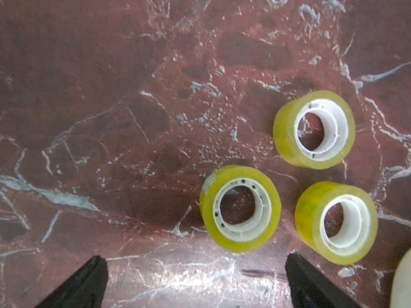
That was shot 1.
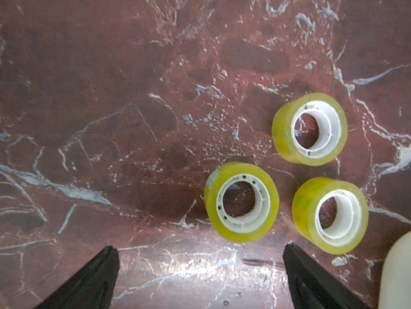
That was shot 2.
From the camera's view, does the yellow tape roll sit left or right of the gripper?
right
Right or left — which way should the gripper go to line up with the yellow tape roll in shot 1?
right
